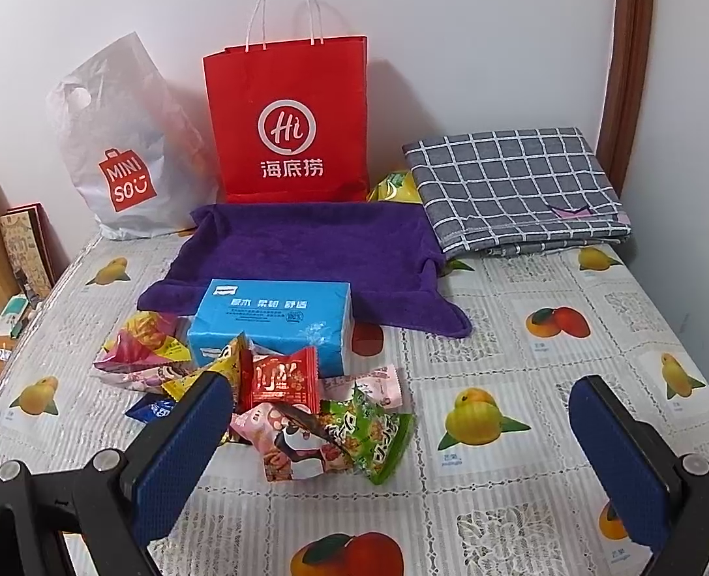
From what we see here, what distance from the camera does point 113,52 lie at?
1.325 ft

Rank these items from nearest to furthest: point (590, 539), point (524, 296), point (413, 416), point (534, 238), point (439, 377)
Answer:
point (590, 539) < point (413, 416) < point (439, 377) < point (524, 296) < point (534, 238)

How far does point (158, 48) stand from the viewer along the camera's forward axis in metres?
0.556

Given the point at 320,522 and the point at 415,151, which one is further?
the point at 415,151

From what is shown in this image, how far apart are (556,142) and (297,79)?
452 mm

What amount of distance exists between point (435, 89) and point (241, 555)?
69.2cm

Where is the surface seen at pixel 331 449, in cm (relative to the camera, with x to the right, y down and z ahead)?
(-2.0, 12.7, 29.9)

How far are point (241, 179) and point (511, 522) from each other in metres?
0.566

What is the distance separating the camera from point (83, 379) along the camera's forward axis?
387 mm

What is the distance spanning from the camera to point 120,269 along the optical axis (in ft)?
1.806

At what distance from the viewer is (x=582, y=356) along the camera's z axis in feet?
1.257

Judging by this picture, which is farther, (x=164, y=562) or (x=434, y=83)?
(x=434, y=83)

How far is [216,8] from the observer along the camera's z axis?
52.3cm

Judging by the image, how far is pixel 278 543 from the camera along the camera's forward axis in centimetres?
26.2

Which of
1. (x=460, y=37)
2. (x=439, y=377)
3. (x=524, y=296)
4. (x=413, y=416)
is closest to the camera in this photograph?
(x=413, y=416)

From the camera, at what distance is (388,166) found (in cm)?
70.1

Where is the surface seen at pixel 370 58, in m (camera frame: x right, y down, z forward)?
(0.017, -0.377, 0.585)

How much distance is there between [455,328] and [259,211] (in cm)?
35.4

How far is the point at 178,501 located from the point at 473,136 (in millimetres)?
663

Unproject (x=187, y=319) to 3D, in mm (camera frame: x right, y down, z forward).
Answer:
(-206, 40, 464)

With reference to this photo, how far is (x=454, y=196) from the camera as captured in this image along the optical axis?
56.3 centimetres

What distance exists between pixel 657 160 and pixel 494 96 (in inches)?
12.64

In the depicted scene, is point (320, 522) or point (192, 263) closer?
point (320, 522)
